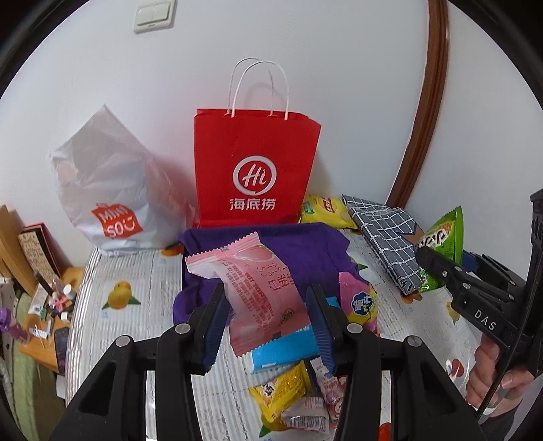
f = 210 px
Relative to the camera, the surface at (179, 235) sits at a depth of 42.4 cm.
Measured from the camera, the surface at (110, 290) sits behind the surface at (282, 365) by 6.3 cm.
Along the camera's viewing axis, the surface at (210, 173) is 36.5 cm out.
